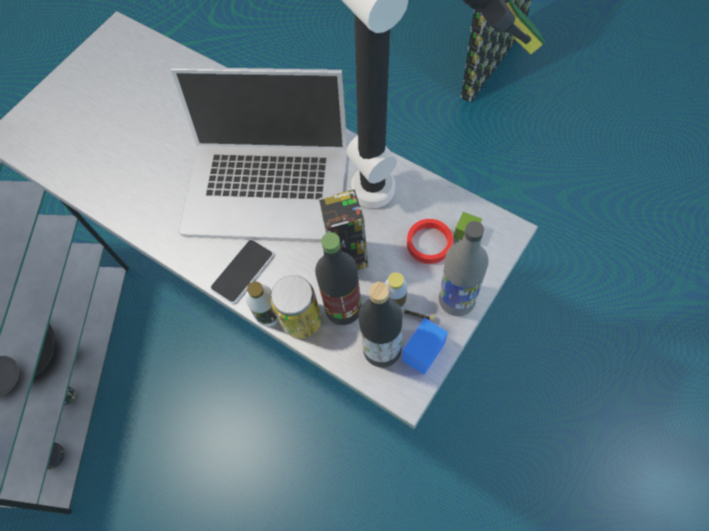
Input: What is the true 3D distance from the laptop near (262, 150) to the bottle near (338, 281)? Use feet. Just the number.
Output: 1.6
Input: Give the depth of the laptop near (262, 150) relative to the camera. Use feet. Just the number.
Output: 4.7
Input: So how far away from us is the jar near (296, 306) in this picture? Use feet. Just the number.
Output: 3.7
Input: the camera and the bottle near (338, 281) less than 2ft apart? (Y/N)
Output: N
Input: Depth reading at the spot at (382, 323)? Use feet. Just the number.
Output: 3.4
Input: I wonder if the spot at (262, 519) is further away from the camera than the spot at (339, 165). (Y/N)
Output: Y
